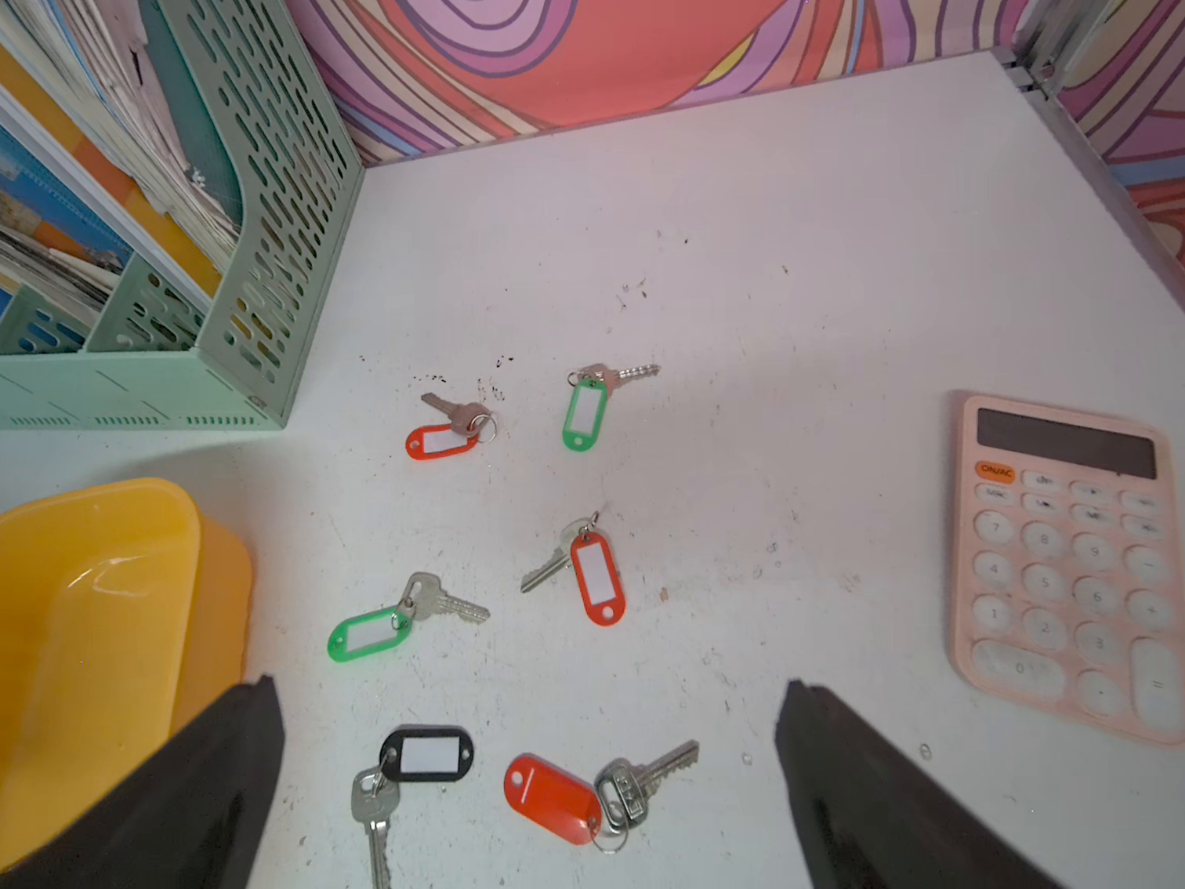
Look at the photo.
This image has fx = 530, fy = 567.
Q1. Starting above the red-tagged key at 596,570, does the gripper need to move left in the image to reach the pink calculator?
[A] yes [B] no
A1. B

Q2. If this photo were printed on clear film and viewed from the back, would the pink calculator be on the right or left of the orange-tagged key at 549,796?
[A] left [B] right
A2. A

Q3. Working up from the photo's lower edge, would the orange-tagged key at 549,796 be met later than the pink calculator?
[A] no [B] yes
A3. A

